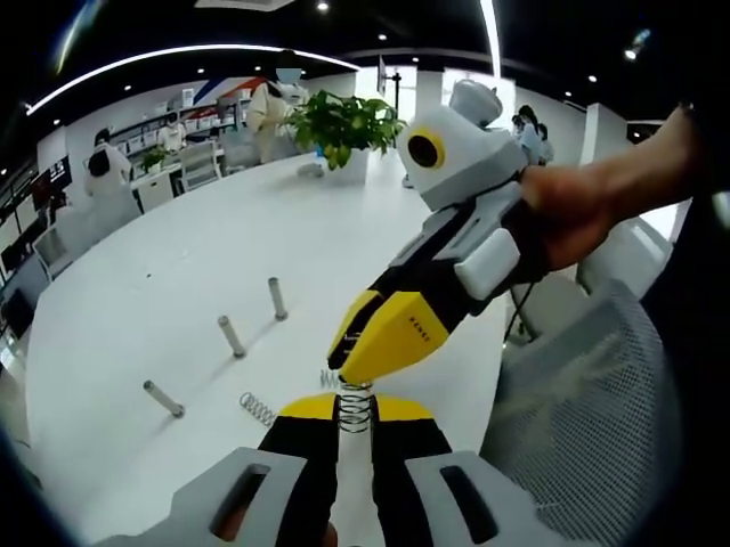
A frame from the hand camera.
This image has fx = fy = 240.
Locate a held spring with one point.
[355, 401]
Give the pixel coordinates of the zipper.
I'd need a view that shows the zipper, and this one doesn't.
